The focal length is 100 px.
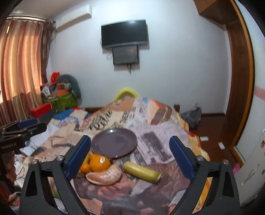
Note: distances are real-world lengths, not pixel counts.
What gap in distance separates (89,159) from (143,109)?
1.754 ft

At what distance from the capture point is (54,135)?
479mm

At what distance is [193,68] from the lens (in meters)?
1.363

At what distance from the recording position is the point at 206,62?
1268 mm

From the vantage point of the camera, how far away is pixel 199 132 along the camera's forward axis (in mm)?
1291

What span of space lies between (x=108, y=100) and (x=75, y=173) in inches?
68.84

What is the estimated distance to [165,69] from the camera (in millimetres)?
1454

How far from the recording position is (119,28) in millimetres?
1219

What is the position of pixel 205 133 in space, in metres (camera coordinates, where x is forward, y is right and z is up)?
(1.251, 1.194, -0.367)

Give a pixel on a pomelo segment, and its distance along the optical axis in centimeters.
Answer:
(105, 176), 23.1 centimeters

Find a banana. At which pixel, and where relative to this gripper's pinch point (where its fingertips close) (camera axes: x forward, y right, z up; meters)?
(140, 172), offset (0.117, 0.031, -0.137)

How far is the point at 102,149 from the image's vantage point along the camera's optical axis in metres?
0.379

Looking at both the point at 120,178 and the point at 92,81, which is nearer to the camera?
the point at 120,178

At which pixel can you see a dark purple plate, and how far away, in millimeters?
[114, 142], 417 millimeters

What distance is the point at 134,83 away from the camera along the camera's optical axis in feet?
5.275

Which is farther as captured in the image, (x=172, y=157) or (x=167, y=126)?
(x=167, y=126)

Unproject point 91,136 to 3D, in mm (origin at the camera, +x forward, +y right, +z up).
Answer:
(447, -179, -127)

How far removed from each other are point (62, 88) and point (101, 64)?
0.817 m

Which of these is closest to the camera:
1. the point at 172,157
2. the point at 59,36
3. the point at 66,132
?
the point at 172,157

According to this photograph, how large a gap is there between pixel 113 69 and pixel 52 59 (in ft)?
4.969
